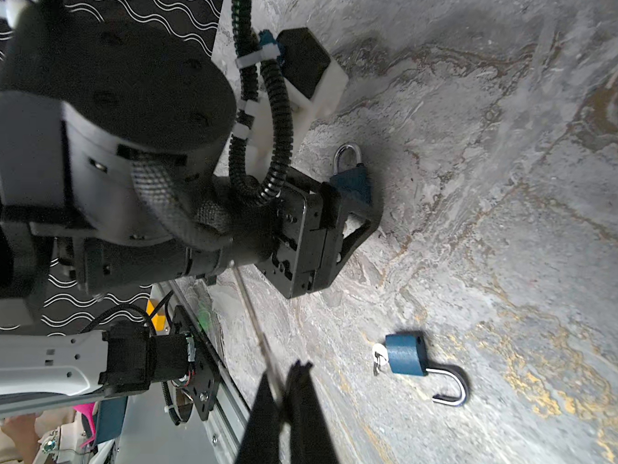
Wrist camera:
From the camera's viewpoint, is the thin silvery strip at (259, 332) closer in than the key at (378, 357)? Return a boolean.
False

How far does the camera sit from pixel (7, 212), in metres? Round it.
Around 0.10 metres

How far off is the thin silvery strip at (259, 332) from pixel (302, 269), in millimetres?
Around 216 millimetres

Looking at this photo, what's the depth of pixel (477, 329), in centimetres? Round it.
Around 20 centimetres

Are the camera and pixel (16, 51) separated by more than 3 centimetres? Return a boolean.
True

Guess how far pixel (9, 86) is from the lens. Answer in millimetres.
Around 67 millimetres

